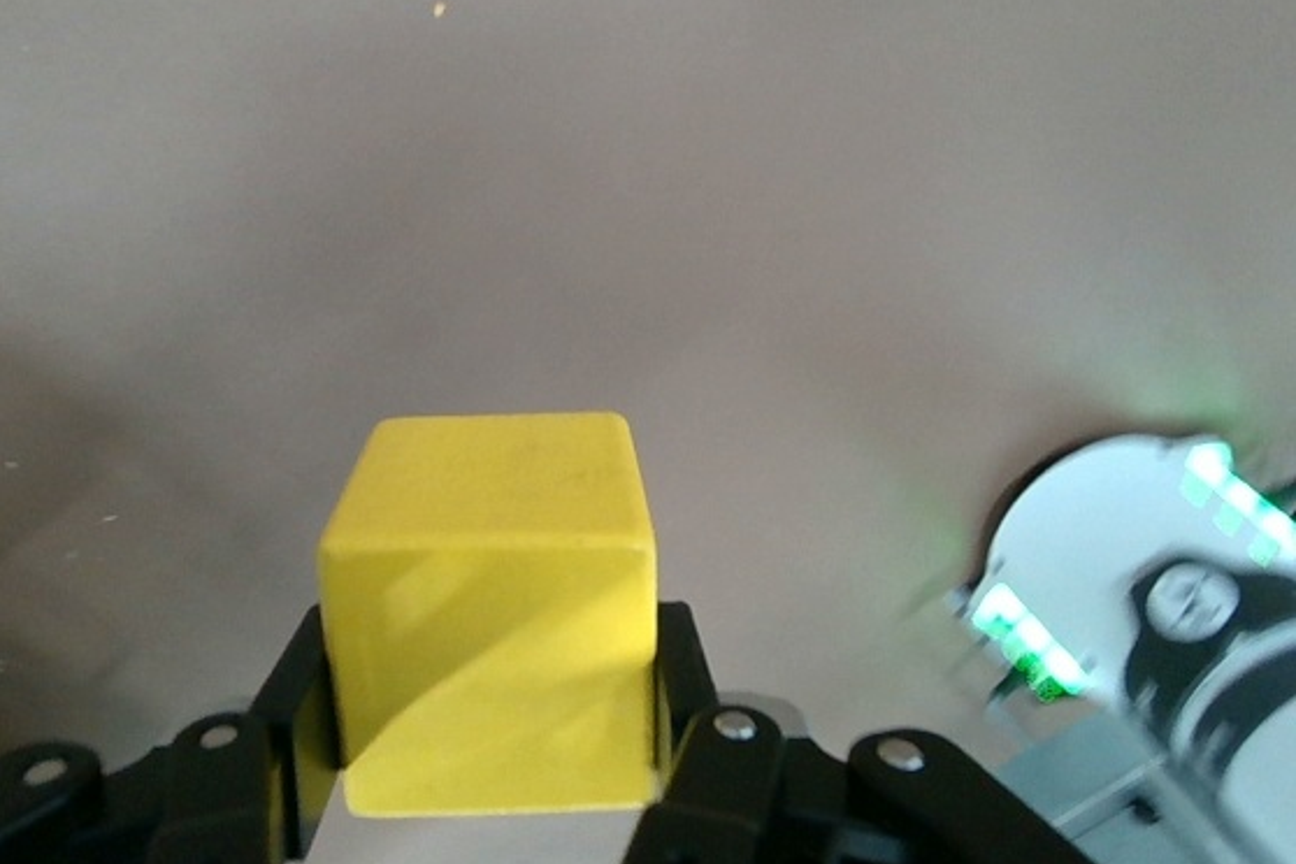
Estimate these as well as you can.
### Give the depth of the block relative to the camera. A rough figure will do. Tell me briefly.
The distance between the lens and the block is 0.13 m.

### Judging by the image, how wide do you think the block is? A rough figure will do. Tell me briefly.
A grasp on the block requires a jaw opening of about 0.05 m.

